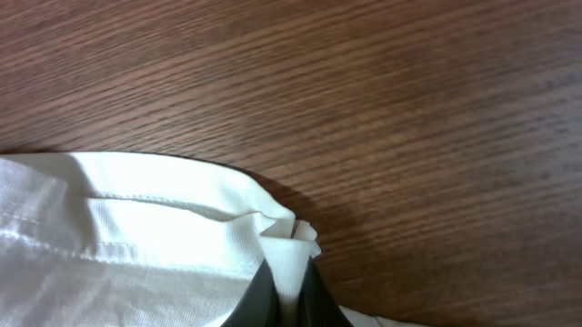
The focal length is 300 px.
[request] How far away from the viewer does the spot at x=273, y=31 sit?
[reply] Close to 10.3 centimetres.
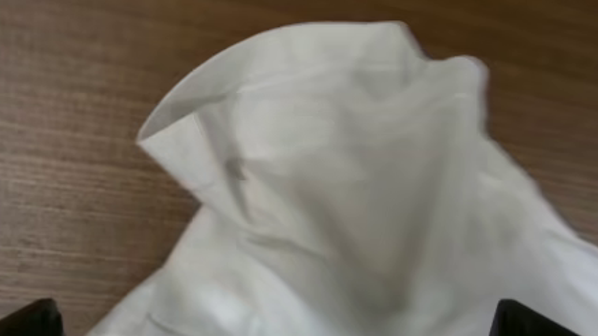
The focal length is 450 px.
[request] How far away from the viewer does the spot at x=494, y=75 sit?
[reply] Close to 20.9 centimetres.
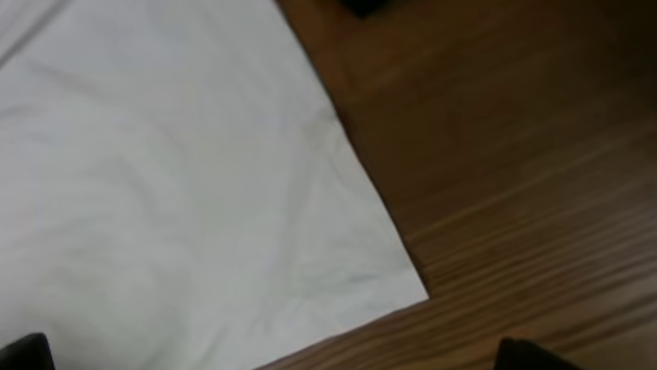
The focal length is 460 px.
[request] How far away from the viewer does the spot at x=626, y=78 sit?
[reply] Close to 35.8 centimetres.
